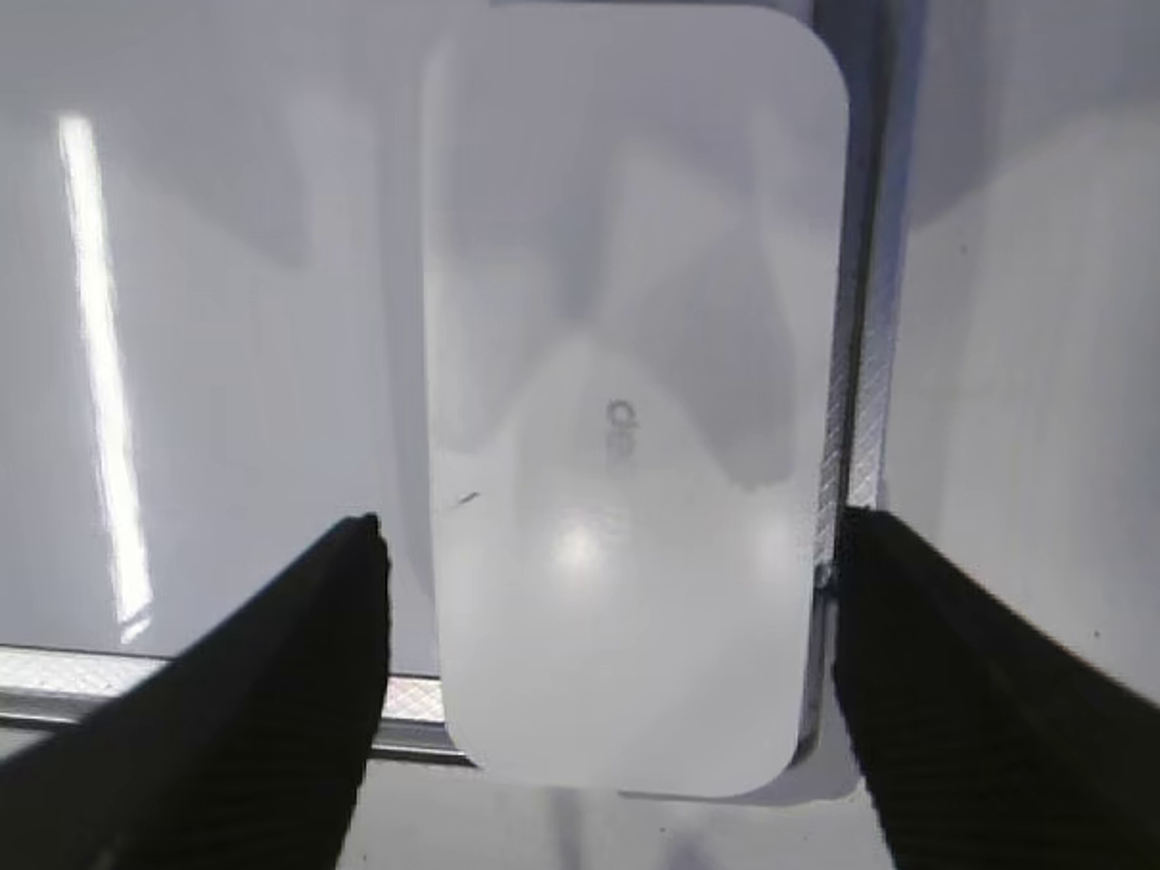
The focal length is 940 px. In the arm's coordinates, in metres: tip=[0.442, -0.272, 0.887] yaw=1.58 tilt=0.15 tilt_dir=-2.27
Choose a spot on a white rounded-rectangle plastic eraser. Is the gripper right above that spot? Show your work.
White rounded-rectangle plastic eraser: at (635, 165)
Going straight down, the gripper lands at: (622, 486)
Error right in the image ≈ 0.001 m
Error up in the image ≈ 0.048 m
Image right, in the arm's axes = (cos(yaw), sin(yaw)) = (cos(1.58), sin(1.58)) = (-0.009, 1.000)
Image up, in the arm's axes = (-sin(yaw), cos(yaw)) = (-1.000, -0.009)
Move = error right * image right + error up * image up = 0.001 * (-0.009, 1.000) + 0.048 * (-1.000, -0.009) = (-0.048, 0.001) m
New position = tip + move = (0.442, -0.272) + (-0.048, 0.001) = (0.394, -0.271) m
Length of the move = sqrt((-0.048)^2 + 0.001^2) = 0.048 m
Lined up (within 0.02 m)? 0.048 >= 0.02, so no
